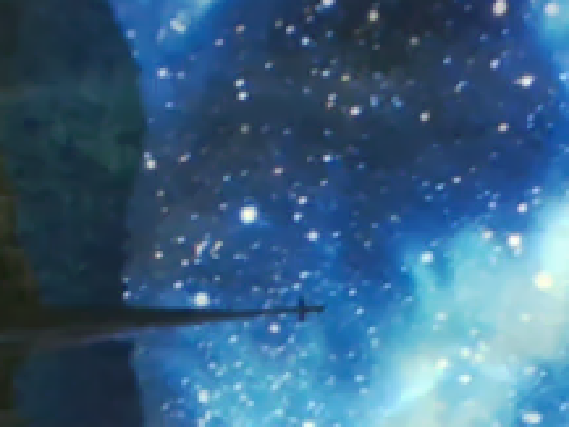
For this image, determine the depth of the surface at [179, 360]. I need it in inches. Looks like 11.2 in.
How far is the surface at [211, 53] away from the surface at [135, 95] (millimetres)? I get 21 mm.
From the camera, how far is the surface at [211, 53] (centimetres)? About 28.7 cm from the camera.
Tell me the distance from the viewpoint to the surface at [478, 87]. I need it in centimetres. It's about 28.9 cm away.
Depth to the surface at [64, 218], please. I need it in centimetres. The camera is 28.4 cm from the surface at [64, 218].
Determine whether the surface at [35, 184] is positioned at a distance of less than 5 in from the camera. Nope.
